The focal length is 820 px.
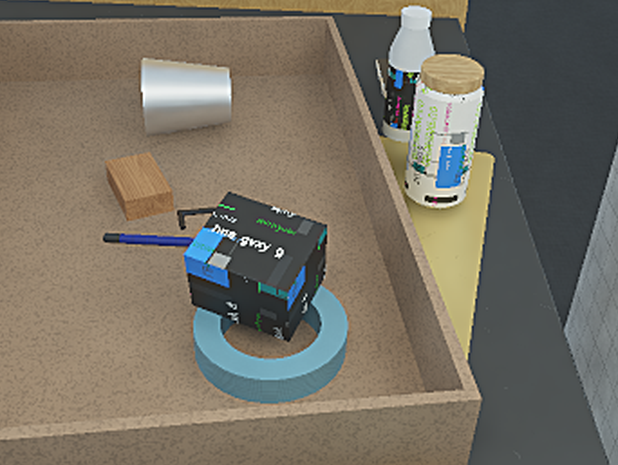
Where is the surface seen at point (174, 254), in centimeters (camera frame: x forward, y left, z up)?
(72.1, 11.7, -1.8)

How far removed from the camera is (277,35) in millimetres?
974

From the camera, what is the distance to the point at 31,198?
78.1cm

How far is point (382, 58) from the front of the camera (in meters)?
1.042

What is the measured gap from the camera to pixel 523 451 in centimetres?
56.7

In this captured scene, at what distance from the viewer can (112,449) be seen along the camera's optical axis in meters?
0.487

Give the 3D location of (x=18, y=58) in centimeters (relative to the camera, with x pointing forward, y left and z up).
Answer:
(95.1, 33.5, 20.1)

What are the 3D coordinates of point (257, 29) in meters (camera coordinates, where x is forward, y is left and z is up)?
(0.967, 0.061, 0.240)

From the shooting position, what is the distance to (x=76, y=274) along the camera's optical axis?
696 mm

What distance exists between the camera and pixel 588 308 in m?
1.447

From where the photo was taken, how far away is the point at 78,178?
2.659 ft

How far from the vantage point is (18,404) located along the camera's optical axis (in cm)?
58.3

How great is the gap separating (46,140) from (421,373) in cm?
48.4
